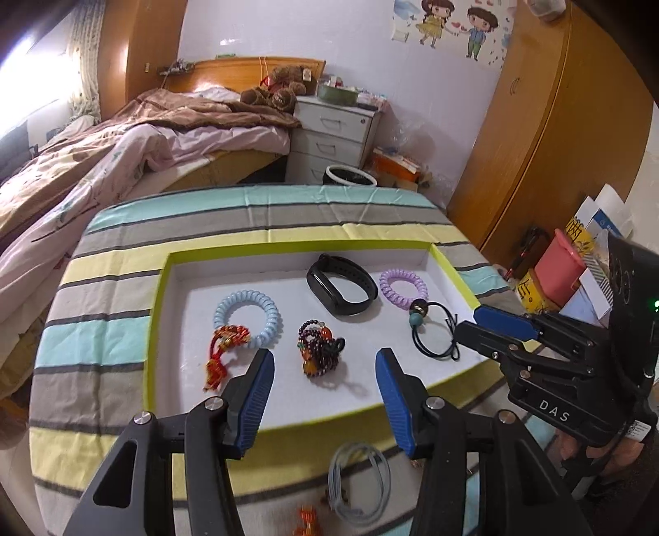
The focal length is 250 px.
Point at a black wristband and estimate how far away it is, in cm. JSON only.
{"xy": [342, 266], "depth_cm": 24.3}
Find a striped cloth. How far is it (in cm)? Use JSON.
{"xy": [289, 462], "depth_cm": 13.1}
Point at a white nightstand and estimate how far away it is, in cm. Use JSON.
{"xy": [335, 135], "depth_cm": 106.9}
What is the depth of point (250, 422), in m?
0.077
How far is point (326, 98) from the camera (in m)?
0.966
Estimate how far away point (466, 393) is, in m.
0.186
